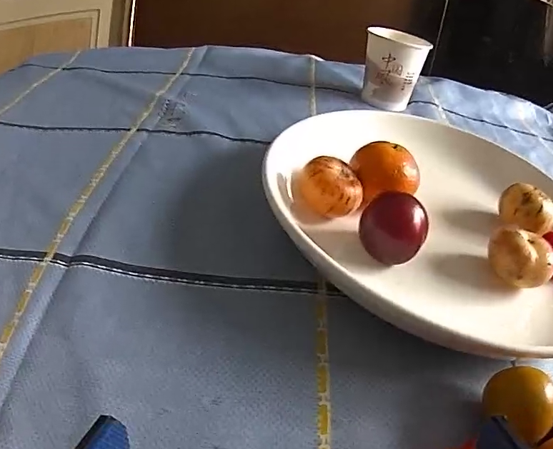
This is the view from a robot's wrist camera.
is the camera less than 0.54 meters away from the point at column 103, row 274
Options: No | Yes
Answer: Yes
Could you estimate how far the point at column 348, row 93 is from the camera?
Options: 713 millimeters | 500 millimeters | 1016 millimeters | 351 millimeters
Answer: 500 millimeters
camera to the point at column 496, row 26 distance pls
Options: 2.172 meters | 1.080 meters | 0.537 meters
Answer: 1.080 meters
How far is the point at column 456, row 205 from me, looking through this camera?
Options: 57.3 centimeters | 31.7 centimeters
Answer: 31.7 centimeters
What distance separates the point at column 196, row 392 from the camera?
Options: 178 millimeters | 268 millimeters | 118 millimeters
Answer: 178 millimeters
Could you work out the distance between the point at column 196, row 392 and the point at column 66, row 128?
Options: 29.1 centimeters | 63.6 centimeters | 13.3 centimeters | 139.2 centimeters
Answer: 29.1 centimeters
